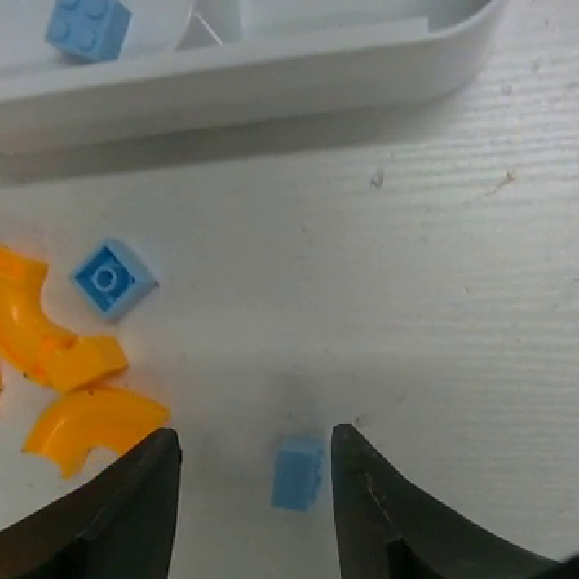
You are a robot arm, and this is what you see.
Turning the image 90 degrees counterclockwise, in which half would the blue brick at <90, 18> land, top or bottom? bottom
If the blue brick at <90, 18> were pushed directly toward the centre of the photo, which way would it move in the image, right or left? right
